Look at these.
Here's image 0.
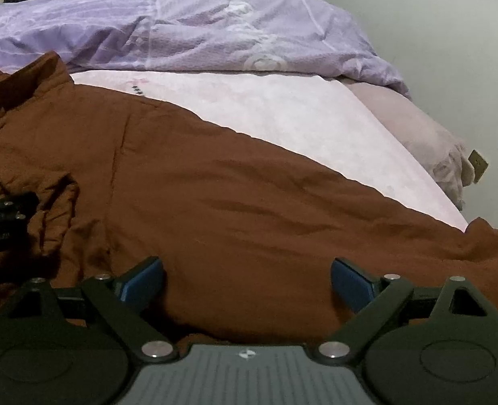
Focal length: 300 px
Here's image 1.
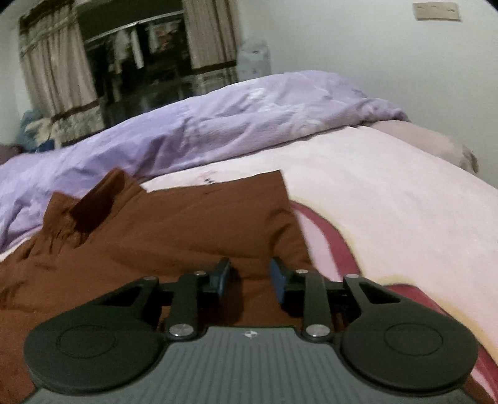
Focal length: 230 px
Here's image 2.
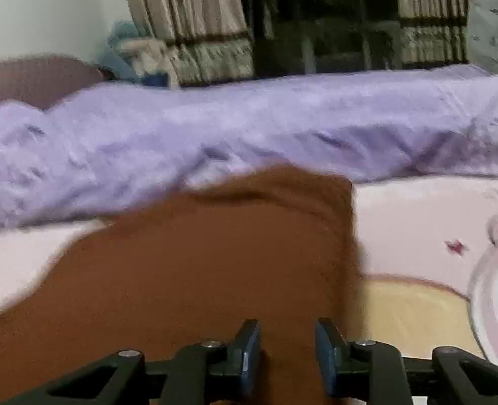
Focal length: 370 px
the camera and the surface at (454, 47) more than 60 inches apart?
Yes.
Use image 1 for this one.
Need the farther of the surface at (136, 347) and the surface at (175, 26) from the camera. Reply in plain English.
the surface at (175, 26)
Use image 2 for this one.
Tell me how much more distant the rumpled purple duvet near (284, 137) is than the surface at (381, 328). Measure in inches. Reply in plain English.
My estimate is 13.2 inches.
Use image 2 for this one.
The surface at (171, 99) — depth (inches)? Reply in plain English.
63.8 inches, roughly.
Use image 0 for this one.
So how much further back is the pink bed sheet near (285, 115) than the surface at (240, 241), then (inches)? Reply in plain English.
Roughly 8.2 inches farther from the camera.
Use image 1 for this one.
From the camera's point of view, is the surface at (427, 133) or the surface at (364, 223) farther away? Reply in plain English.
The surface at (427, 133) is more distant.
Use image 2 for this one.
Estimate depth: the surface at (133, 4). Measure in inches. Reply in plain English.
Somewhere near 96.9 inches.
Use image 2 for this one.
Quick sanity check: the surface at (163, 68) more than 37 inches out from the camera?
Yes.
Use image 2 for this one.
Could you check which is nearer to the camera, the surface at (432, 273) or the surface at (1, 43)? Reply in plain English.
I'd say the surface at (432, 273).
